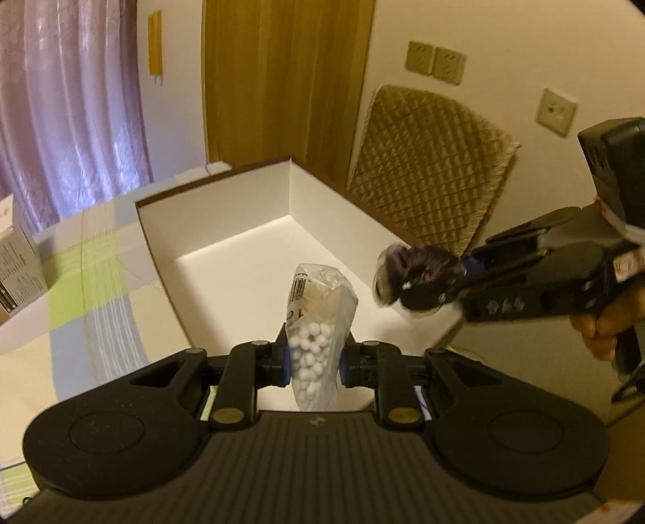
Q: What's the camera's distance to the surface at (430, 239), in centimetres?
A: It's about 76.7 cm away.
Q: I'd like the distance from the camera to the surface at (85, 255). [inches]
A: 15.8 in or so.
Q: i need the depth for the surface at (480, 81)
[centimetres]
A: Its depth is about 55.7 cm.
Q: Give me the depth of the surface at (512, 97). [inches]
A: It's roughly 20.3 in from the lens.
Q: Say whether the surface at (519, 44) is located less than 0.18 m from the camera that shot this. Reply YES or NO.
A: NO
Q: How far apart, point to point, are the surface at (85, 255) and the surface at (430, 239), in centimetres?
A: Roughly 79.0 cm.
